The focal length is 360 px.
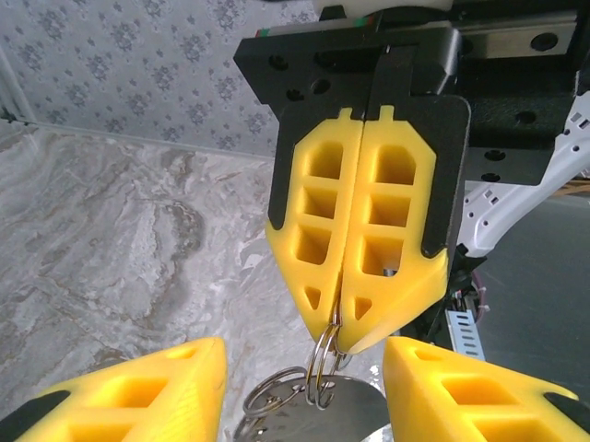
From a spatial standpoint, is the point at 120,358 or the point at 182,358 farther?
the point at 120,358

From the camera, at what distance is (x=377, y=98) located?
97mm

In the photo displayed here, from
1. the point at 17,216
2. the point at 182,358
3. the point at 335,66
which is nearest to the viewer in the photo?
the point at 182,358

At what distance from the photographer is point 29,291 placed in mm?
467

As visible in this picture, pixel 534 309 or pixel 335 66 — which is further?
pixel 534 309

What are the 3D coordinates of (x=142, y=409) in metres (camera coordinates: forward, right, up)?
(0.060, -0.026, -0.032)

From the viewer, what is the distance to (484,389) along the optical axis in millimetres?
71

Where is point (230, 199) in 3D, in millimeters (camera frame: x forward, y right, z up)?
(621, -119, 38)

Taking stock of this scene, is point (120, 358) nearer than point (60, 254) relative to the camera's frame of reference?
Yes

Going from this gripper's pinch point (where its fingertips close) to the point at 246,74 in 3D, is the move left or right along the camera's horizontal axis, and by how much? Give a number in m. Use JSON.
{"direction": "left", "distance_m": 0.020}

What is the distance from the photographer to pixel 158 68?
0.643 metres

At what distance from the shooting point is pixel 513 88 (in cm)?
10.7

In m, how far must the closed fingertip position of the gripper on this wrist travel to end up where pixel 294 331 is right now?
0.411

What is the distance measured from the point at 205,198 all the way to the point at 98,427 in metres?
0.573

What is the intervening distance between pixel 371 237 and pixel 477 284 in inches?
22.11

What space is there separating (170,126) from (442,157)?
2.411 feet

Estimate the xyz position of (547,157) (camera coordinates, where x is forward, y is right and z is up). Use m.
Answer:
(0.120, 0.083, 0.022)

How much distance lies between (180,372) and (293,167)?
2.41 inches

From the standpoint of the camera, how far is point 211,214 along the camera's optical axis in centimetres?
59.4

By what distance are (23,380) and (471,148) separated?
1.655ft

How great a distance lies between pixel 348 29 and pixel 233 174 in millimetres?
571

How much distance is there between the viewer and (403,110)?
0.093 meters

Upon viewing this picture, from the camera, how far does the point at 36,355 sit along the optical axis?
1.378ft

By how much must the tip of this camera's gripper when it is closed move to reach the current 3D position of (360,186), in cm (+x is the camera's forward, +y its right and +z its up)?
(0.4, 1.5, 4.4)

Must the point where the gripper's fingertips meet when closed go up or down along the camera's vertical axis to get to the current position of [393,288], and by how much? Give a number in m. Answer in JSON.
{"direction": "up", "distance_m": 0.018}

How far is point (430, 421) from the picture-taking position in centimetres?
6.3

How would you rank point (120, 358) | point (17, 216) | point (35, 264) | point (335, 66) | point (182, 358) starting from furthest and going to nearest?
1. point (17, 216)
2. point (35, 264)
3. point (120, 358)
4. point (335, 66)
5. point (182, 358)
